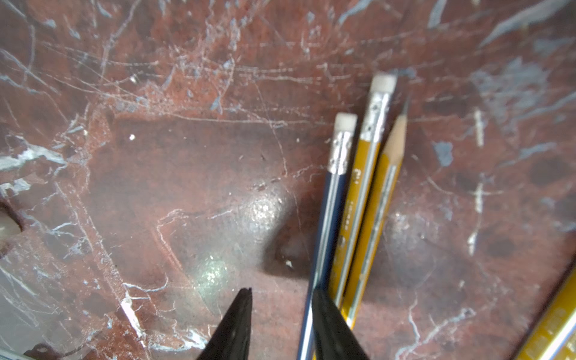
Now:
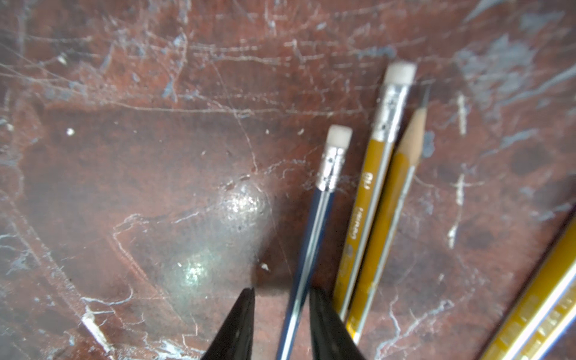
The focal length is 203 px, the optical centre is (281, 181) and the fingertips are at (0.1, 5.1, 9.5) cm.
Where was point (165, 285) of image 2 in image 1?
[197, 275]
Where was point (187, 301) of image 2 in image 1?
[215, 292]
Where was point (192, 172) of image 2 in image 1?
[229, 173]
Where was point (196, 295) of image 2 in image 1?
[224, 287]
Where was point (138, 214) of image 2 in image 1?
[180, 209]
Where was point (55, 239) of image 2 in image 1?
[108, 228]
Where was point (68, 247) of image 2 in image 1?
[117, 236]
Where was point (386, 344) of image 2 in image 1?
[405, 350]
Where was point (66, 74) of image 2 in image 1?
[135, 91]
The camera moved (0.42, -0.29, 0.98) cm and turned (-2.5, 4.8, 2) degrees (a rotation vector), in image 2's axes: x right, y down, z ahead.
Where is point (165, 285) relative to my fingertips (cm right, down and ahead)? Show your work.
Match in image 1: (197, 275)
Lens distortion: small
With the camera's turn undone = (197, 275) rotated by (2.5, -4.8, -2) degrees = (182, 271)
Shift in x = 182 − 165 = 17 px
Pixels from centre = 182 − 281 = -99 px
Depth = (focal length × move right − pixels from centre × move ahead) / shift = (203 × 0.42 − (-99) × 0.98) / 17 = (85.26 − (-97.02)) / 17 = 182.28 / 17 = 10.7 cm
Right of the camera ≈ -6.1 cm
Down from the camera ≈ 5.1 cm
Offset = (right, down, depth) − fingertips = (-6.1, 5.1, 10.7) − (0.1, 5.1, 9.5) = (-6.2, 0.0, 1.2) cm
Between the fingers? no
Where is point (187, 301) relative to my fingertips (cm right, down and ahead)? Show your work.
Match in image 1: (215, 292)
Lens distortion: small
With the camera's turn undone = (215, 292) rotated by (2.5, -4.8, -2) degrees = (201, 286)
Shift in y = 286 − 301 = -15 px
Pixels from centre = 286 − 181 = 105 px
Depth = (focal length × move down − pixels from centre × move ahead) / shift = (203 × (-0.29) − 105 × 0.98) / (-15) = (-58.87 − 102.9) / (-15) = -161.77 / (-15) = 10.8 cm
Right of the camera ≈ -5.0 cm
Down from the camera ≈ 6.0 cm
Offset = (right, down, depth) − fingertips = (-5.0, 6.0, 10.8) − (0.1, 5.1, 9.5) = (-5.1, 0.9, 1.3) cm
Between the fingers? no
